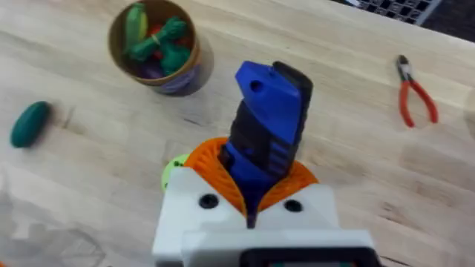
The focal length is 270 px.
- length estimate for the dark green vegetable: 0.09 meters
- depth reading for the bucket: 0.43 meters
